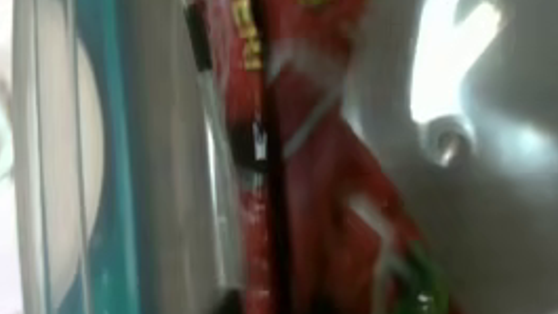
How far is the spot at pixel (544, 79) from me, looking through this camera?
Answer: 22.2 centimeters
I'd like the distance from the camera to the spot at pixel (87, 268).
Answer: 16.5 centimeters
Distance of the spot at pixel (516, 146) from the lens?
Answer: 22.5 centimeters
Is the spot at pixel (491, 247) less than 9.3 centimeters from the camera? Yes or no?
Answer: no
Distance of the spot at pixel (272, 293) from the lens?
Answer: 8.0 centimeters
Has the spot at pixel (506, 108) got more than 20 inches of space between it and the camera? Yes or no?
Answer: no
